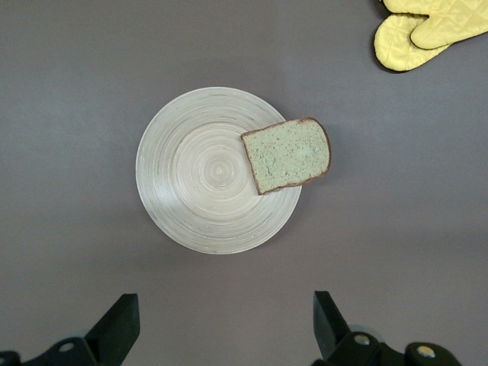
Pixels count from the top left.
To bring the bread seen at <288, 152> to the plate seen at <195, 183>, is the motion to the right or to the left in the image?
=> Left.
Is the bread seen at <288, 152> narrower than a width of 300 millimeters? (yes/no)
=> Yes.
